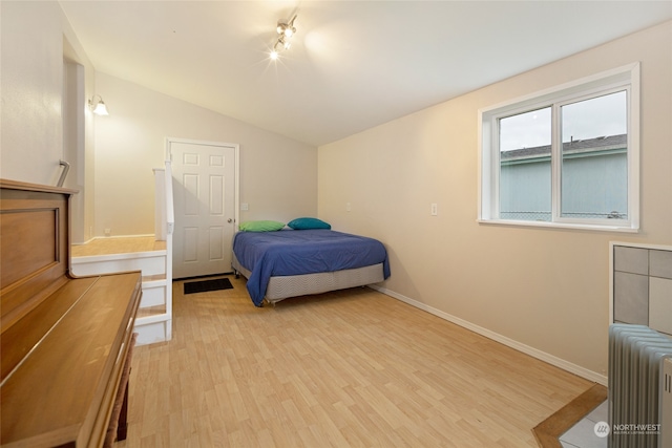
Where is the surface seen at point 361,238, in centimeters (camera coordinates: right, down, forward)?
(33, 19, 371)

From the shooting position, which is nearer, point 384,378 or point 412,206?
point 384,378

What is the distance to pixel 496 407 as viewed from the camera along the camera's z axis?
64.6 inches

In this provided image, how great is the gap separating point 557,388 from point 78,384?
93.1 inches

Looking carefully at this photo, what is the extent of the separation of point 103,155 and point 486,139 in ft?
14.9

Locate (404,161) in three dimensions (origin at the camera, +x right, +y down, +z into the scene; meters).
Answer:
(0.79, -0.72, 3.34)

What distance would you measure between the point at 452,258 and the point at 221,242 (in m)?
3.45

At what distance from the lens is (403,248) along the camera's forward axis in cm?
341

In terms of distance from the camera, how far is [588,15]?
1608 millimetres

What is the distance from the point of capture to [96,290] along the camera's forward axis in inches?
45.7

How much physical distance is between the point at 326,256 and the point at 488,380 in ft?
6.15

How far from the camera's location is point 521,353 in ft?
7.39

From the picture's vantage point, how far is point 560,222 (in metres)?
2.16

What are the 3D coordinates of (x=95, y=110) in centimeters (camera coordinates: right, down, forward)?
(-272, -128, 329)

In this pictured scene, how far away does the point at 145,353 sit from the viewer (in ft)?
7.27

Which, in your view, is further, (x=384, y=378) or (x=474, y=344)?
(x=474, y=344)

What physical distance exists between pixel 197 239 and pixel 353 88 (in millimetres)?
3166

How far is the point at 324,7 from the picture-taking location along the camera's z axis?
6.38 ft

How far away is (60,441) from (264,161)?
4755mm

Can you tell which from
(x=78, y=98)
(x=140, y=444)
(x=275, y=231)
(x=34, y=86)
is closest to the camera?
(x=140, y=444)

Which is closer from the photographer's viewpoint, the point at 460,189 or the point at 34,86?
the point at 34,86

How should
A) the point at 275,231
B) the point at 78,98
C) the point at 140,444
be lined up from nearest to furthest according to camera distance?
the point at 140,444 → the point at 78,98 → the point at 275,231

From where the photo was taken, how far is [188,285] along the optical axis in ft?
13.1
